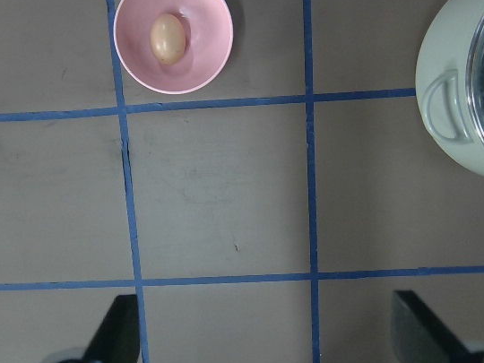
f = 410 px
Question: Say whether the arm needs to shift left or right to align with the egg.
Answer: left

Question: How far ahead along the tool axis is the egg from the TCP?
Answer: about 35.0 cm

